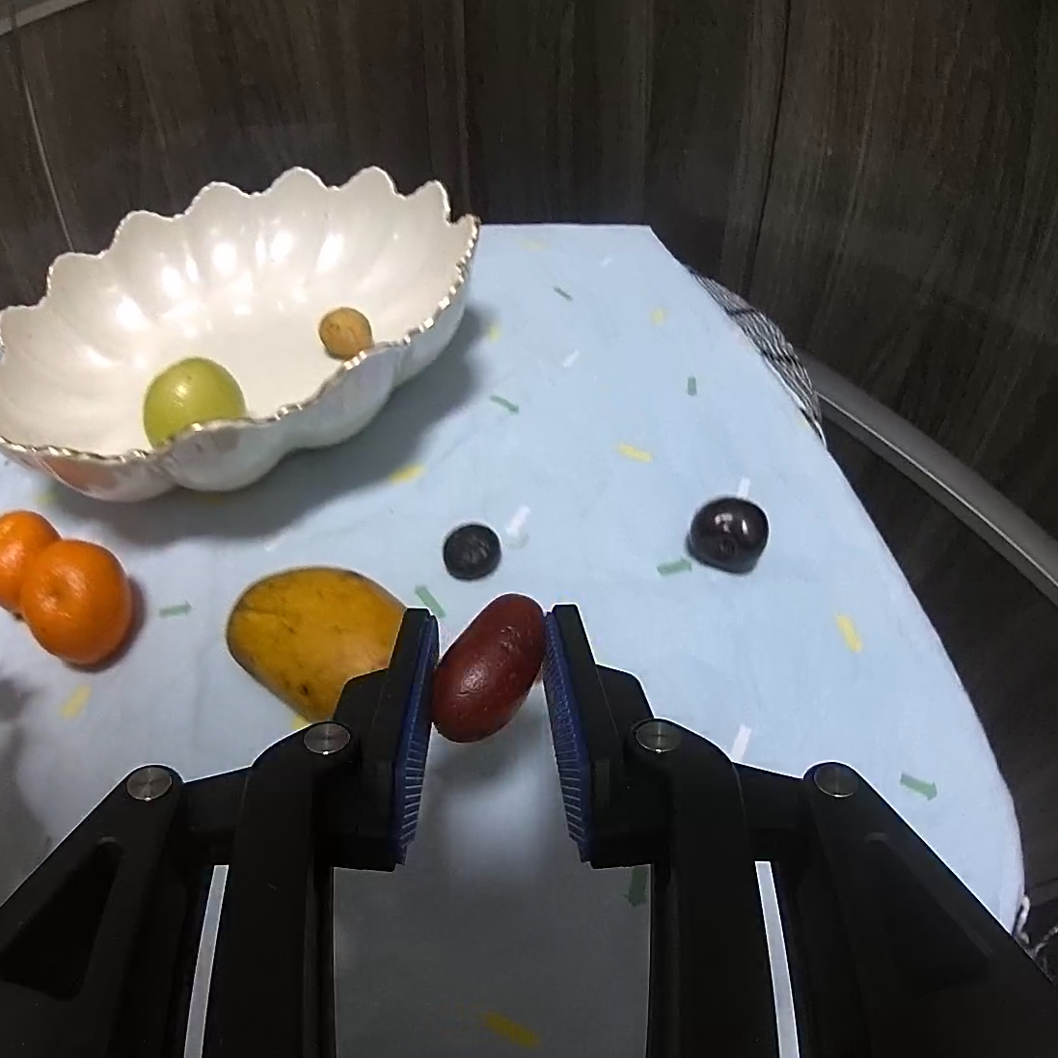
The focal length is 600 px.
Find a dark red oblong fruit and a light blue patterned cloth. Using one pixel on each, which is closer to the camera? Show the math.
Dark red oblong fruit: at (487, 672), depth ≈ 10.9 cm
Light blue patterned cloth: at (594, 398), depth ≈ 28.2 cm
Comparison: 10.9 < 28.2
Closer to the camera: dark red oblong fruit
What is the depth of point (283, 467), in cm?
25.9
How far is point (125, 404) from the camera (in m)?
0.289
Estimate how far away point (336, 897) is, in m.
0.133
